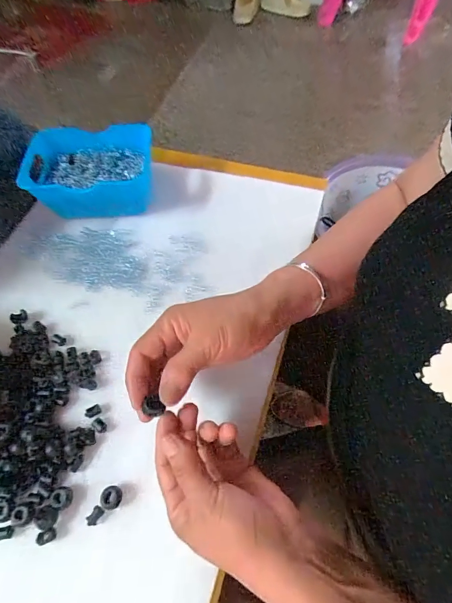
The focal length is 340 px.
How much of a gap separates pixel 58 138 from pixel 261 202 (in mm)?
266

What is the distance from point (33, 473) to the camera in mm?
304

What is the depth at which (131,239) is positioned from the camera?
429 millimetres

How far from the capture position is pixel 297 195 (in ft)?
1.439

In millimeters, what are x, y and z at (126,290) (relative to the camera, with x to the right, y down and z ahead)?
(-115, -12, 396)

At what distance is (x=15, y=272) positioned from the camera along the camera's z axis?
414 millimetres

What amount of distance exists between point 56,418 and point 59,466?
4.3 cm

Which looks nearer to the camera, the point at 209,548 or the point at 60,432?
the point at 209,548

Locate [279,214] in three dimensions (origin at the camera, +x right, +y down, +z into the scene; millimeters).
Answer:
(67, -110, 436)

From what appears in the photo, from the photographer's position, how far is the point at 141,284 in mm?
399

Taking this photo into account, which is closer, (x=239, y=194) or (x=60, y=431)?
(x=60, y=431)

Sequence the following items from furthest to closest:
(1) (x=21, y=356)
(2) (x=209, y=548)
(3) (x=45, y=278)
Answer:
(3) (x=45, y=278) → (1) (x=21, y=356) → (2) (x=209, y=548)

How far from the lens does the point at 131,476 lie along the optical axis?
309mm

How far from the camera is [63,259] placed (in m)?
0.421

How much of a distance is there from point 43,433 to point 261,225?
1.084ft

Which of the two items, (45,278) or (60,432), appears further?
(45,278)

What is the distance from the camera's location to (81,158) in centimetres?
44.2

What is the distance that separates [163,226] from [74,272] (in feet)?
0.397

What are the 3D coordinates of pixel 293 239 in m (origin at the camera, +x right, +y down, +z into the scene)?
(0.087, -0.080, 0.442)

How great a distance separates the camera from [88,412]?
1.081ft

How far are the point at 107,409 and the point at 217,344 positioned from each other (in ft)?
0.492

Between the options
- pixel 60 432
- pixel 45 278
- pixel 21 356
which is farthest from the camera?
pixel 45 278

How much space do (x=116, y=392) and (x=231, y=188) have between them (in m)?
0.291
